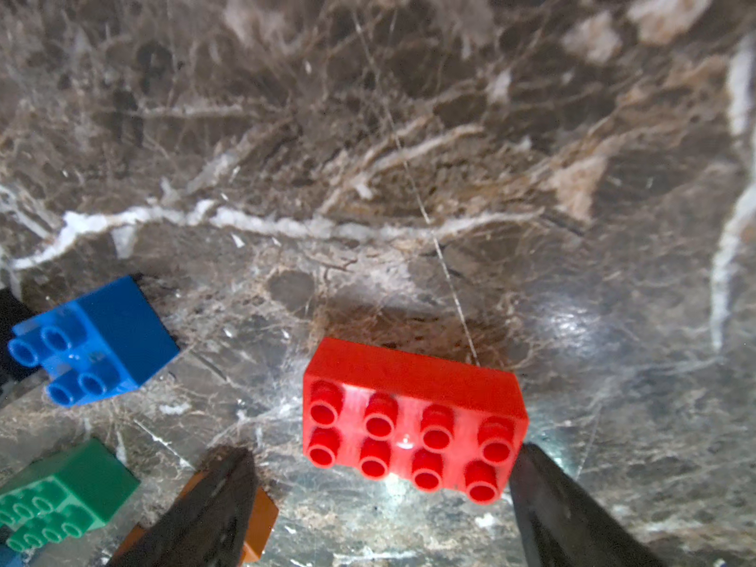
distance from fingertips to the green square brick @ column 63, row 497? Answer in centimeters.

15.2 cm

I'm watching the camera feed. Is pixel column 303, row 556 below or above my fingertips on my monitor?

below

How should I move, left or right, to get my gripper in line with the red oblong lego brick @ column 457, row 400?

right

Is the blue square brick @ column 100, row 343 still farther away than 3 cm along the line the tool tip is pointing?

no

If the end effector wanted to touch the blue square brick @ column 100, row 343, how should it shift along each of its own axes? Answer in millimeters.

90 mm left, 28 mm up and 17 mm forward

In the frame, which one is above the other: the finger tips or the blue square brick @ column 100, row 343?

the blue square brick @ column 100, row 343

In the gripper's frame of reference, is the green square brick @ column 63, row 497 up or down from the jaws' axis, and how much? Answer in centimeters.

5.2 cm down

